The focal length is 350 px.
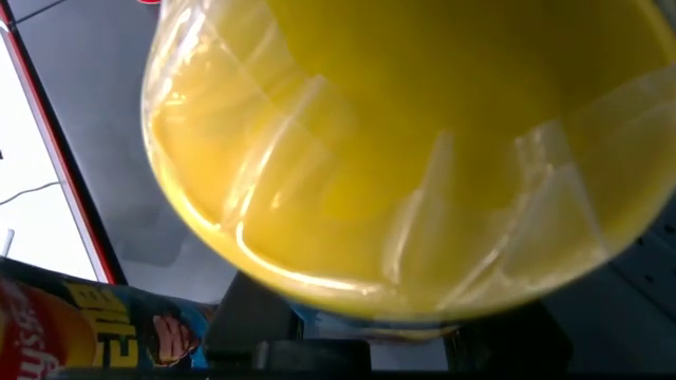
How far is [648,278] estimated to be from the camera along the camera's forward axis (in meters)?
0.216

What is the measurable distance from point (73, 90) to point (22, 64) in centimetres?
8.7

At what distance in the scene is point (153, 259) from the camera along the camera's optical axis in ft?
0.876

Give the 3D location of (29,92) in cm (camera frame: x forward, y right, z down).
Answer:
(36.2, -31.9, -10.2)

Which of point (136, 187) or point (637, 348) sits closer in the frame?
point (637, 348)

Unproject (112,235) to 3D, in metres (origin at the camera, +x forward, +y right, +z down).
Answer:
(0.279, -0.179, 0.037)

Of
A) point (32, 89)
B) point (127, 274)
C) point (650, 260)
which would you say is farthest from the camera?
point (32, 89)

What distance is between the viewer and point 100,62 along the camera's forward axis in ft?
1.206

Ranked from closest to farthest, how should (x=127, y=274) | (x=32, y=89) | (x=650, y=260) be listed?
(x=650, y=260) < (x=127, y=274) < (x=32, y=89)

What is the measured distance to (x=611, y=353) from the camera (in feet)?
0.704

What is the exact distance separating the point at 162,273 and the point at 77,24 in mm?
333

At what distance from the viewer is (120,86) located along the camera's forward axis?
1.149 ft

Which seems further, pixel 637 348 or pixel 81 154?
pixel 81 154

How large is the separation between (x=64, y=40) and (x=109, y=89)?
107mm

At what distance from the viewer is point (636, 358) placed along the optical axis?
0.697 ft

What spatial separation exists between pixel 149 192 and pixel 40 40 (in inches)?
10.34

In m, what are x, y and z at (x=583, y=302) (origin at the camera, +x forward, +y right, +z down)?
(0.228, 0.163, 0.074)

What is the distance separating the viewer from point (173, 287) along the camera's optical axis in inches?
10.08

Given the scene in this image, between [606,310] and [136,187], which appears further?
[136,187]

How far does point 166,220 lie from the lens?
28.1 cm

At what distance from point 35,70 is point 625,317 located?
0.568 meters

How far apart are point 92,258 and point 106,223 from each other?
0.095ft

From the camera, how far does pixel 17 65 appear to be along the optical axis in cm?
38.3
